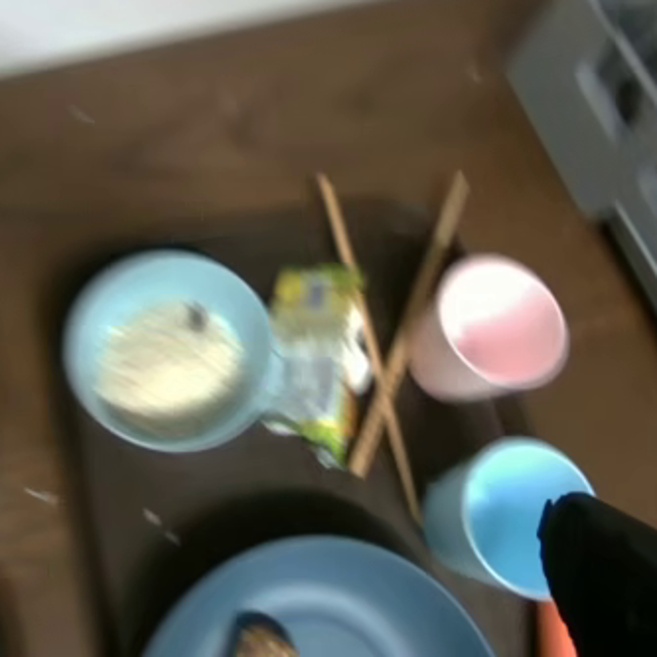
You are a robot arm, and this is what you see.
Q: If the camera had to dodge the brown serving tray at column 178, row 510, which way should it dodge, right or left? Answer in JSON.
A: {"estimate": "right"}
Q: After a pan to centre the bowl at column 154, row 279 that goes twice as far as needed, on which side of centre does the bowl at column 154, row 279 end up, left or right? Answer in JSON.
A: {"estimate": "right"}
